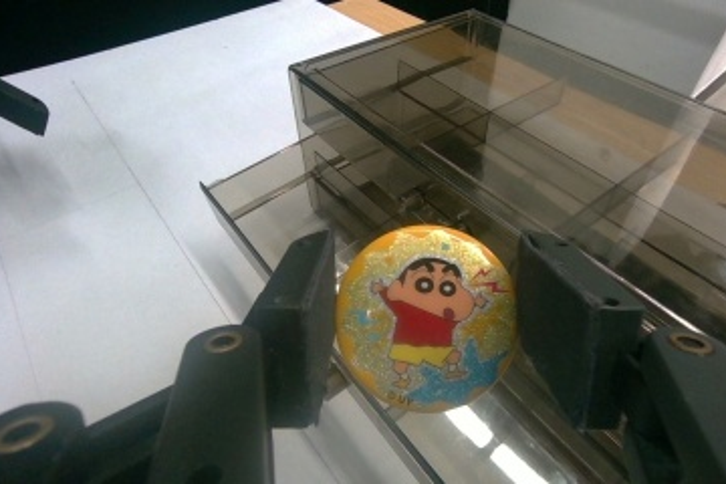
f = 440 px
Q: How much jaw opening does the flat-lying cartoon badge near <426, 319> require? Give it in cm.
A: Somewhere near 3.5 cm.
Q: How far away from the viewer does the flat-lying cartoon badge near <426, 319> sit? Give it in cm.
A: The depth is 8.5 cm.
